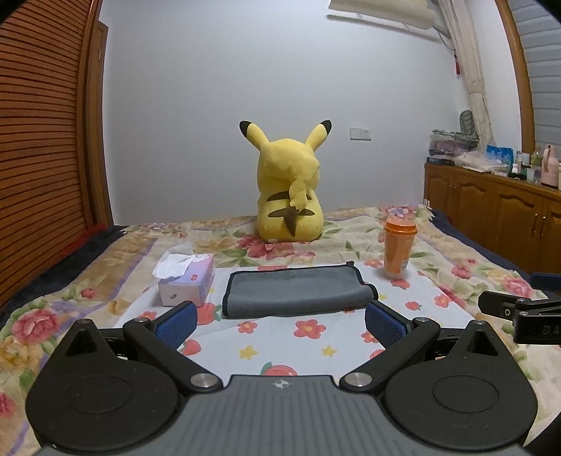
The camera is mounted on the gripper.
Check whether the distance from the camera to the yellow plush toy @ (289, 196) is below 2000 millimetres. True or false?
true
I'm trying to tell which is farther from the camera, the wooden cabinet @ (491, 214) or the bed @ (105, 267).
the wooden cabinet
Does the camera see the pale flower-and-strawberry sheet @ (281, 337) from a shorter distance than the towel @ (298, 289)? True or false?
true
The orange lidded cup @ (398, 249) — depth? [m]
0.563 metres
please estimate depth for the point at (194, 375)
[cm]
6.1 centimetres
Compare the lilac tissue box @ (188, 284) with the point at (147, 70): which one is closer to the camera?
the lilac tissue box @ (188, 284)
